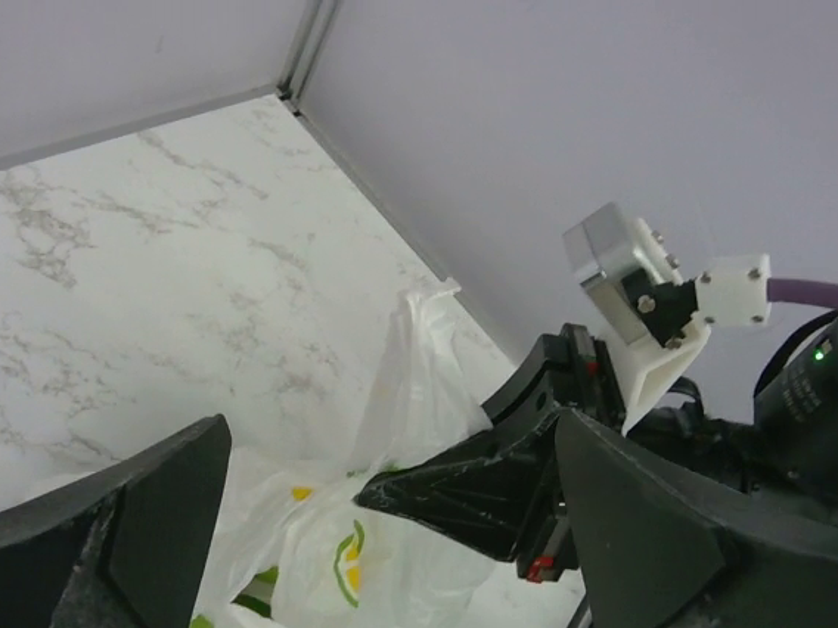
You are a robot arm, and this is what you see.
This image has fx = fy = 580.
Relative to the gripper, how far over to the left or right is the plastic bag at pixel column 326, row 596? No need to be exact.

4 cm left

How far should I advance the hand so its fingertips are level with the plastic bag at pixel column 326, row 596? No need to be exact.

about 2 cm

